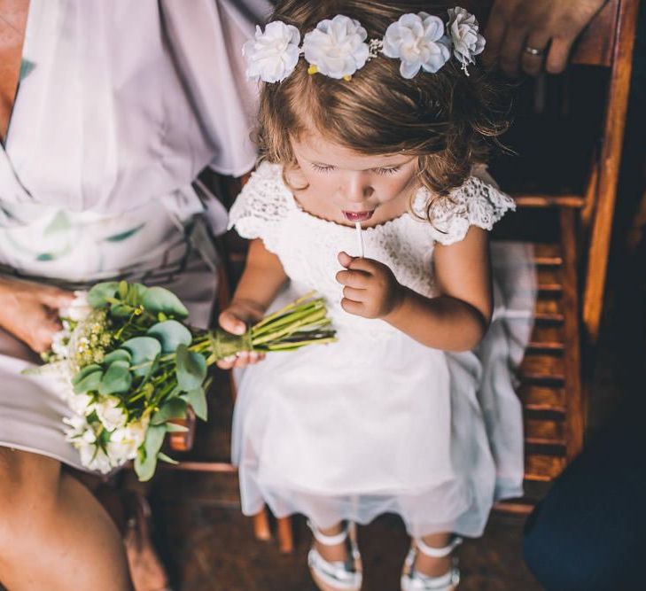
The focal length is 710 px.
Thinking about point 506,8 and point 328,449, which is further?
point 328,449

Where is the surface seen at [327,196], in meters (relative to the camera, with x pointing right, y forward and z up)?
(0.01, 1.12, 0.16)

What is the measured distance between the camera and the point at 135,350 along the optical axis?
118cm

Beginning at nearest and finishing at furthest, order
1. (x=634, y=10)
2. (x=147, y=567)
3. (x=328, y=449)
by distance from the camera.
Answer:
(x=634, y=10) < (x=328, y=449) < (x=147, y=567)

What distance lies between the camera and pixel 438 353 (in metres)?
1.32

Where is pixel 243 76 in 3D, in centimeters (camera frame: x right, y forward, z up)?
(-14, 127, 39)

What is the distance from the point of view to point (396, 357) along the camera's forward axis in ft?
4.40

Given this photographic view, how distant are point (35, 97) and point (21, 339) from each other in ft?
1.44

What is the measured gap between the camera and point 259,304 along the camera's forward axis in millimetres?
1370

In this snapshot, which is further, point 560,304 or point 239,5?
point 560,304

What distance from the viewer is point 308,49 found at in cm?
87

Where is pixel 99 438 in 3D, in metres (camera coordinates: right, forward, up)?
(-0.37, 1.18, -0.24)

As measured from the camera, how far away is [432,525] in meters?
1.40

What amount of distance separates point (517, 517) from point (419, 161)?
3.47ft

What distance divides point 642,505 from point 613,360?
38.0 inches

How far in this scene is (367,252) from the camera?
1250mm

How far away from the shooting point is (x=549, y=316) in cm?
148

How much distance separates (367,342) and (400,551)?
0.66m

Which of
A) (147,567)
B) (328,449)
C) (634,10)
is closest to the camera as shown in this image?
(634,10)

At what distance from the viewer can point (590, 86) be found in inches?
80.1

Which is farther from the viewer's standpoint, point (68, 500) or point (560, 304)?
point (560, 304)

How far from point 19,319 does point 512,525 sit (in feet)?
4.01

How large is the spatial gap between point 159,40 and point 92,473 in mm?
828
